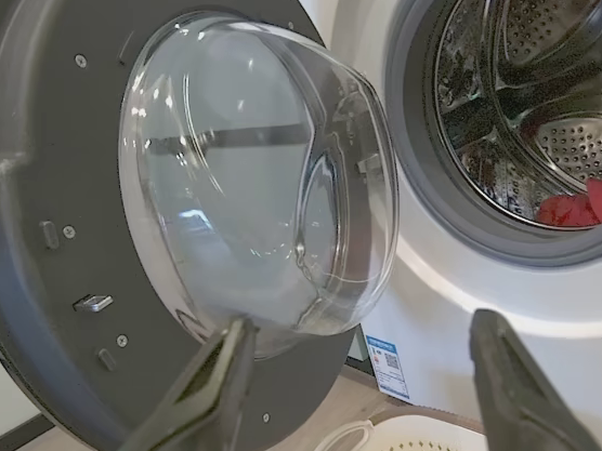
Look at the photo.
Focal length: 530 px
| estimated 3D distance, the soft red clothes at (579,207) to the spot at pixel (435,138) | 8 inches. |
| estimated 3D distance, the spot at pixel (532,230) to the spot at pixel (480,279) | 4 inches. |
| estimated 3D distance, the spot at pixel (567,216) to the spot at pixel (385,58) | 12 inches. |
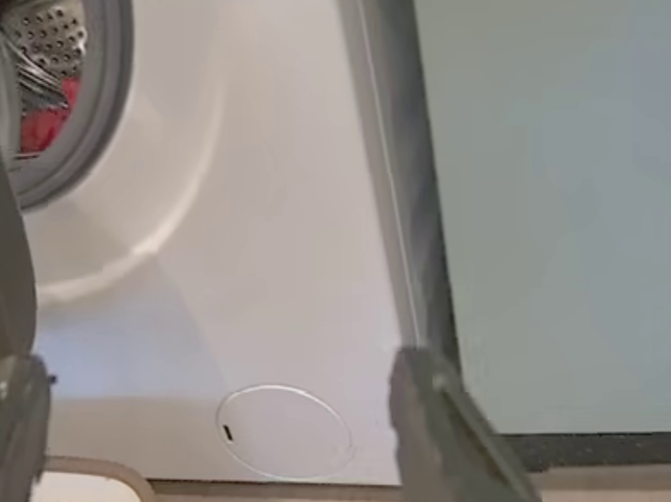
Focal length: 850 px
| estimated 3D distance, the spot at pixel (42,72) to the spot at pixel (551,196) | 13 inches. |
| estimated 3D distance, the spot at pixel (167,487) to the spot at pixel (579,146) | 19 inches. |
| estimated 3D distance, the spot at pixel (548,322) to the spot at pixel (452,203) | 5 inches. |
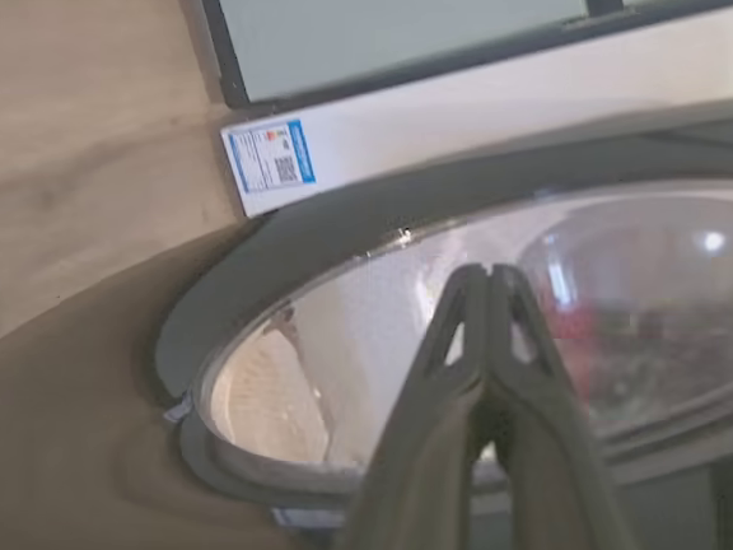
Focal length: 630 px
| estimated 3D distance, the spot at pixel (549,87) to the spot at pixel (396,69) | 6 inches. |
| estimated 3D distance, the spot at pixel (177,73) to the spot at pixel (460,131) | 15 inches. |
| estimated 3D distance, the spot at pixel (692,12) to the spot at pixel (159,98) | 22 inches. |
